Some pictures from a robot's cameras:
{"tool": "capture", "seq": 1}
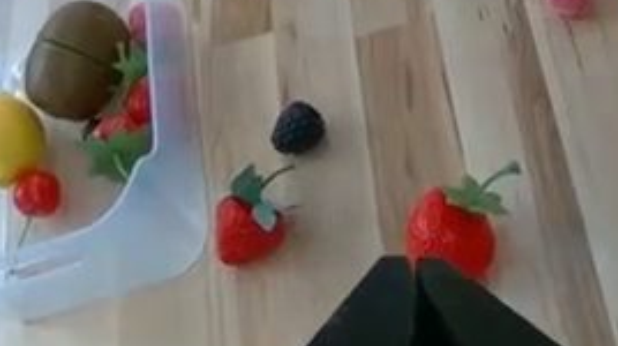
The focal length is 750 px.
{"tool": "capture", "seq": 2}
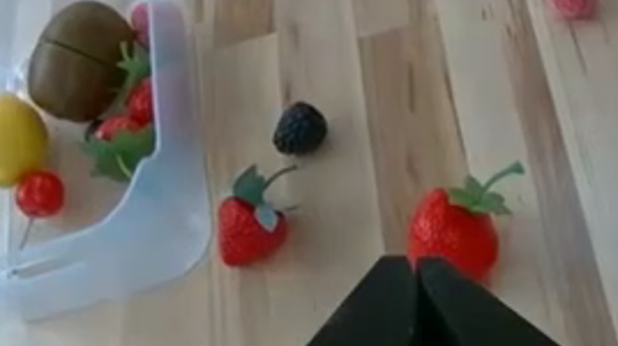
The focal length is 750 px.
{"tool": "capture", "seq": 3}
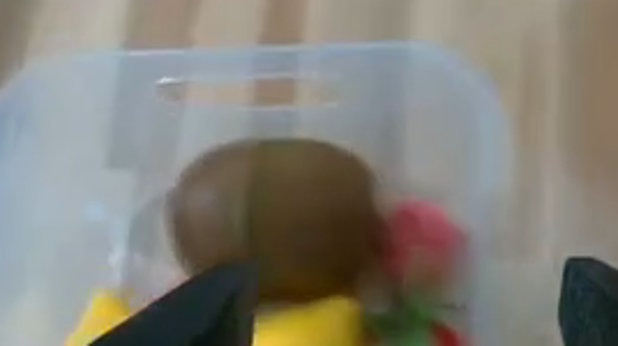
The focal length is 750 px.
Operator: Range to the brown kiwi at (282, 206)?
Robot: Looks like 8.3 in.
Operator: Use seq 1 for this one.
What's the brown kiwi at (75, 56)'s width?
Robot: Probably around 1.9 in.
